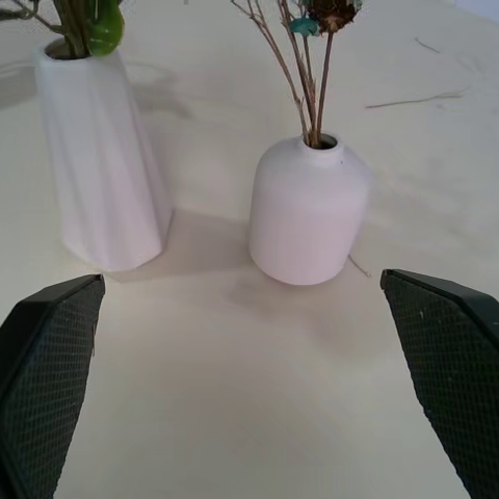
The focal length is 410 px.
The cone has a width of 0.059 metres.
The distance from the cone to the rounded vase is 0.115 metres.
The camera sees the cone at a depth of 0.221 metres.
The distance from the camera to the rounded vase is 0.220 metres.
